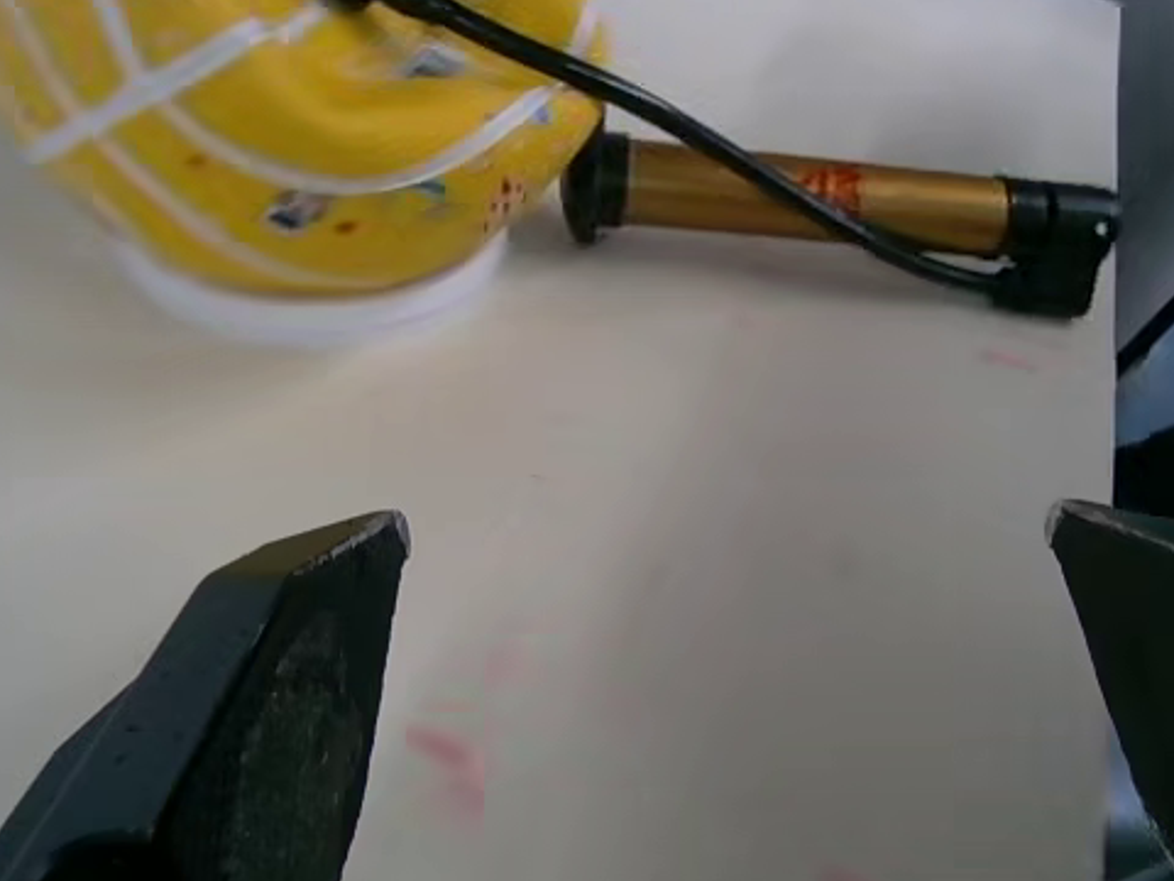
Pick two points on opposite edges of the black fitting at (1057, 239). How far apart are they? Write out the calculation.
Actual size ≈ 4.3 cm
Opposite edges: (1049, 316), (1063, 185)
Size in the image = √((1063 - 1049)² + (316 - 185)²) = 132 px
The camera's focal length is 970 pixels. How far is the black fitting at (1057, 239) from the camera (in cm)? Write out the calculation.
Distance from the camera = focal length · actual size / size in the image = 970 · 4.3 / 132 = 31.6 cm
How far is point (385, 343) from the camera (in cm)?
26.4
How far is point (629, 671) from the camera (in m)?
0.20
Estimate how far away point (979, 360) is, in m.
0.29
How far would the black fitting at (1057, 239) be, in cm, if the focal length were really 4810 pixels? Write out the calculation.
Distance from the camera = focal length · actual size / size in the image = 4810 · 4.3 / 132 = 156.7 cm
